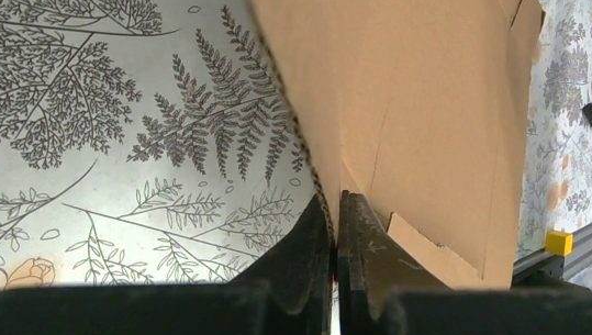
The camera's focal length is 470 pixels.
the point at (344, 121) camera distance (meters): 0.242
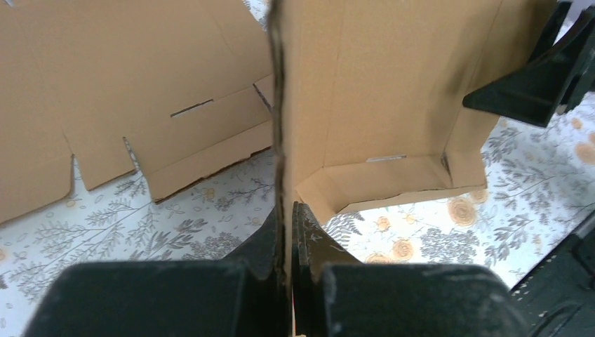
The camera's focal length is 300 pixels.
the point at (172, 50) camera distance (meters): 0.430
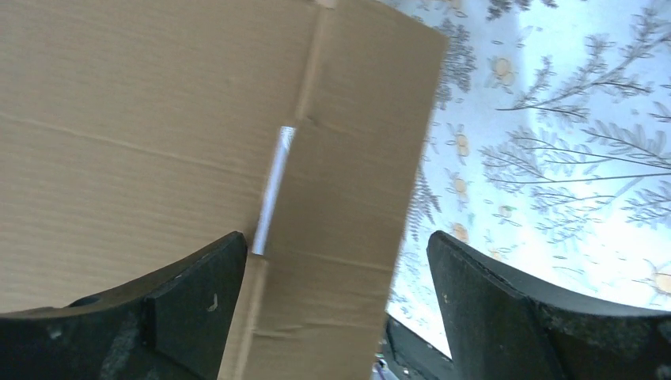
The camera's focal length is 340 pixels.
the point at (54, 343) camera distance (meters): 0.051
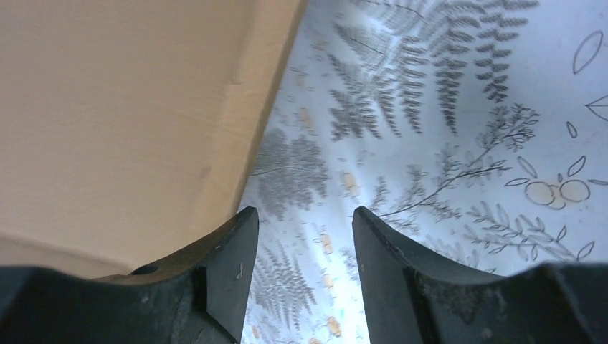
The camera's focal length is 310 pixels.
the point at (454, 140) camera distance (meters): 0.138
